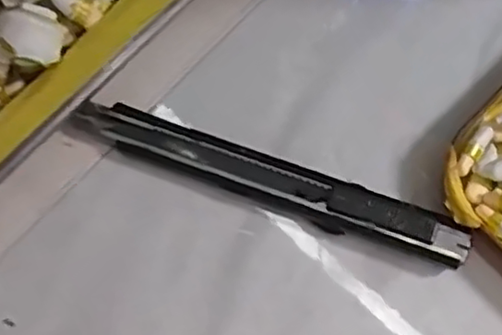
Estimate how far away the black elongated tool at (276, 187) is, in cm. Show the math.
Edge pixels: (77, 117), (469, 252)
Physical size across the view ≈ 13.6 cm
Size in the image = √((469 - 77)² + (252 - 117)²) = 415 px
Focal length ≈ 660 px
Distance = focal length × physical size / size in the image = 660 × 13.6 / 415 = 21.6 cm
